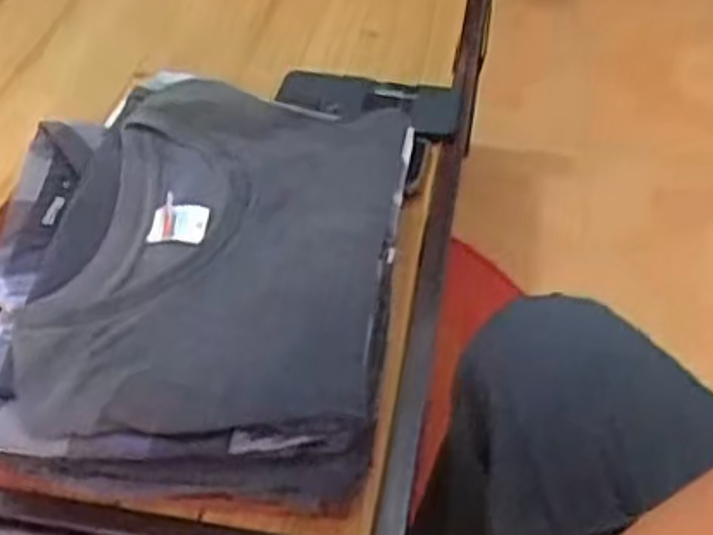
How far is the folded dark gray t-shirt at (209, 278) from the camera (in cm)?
64.5
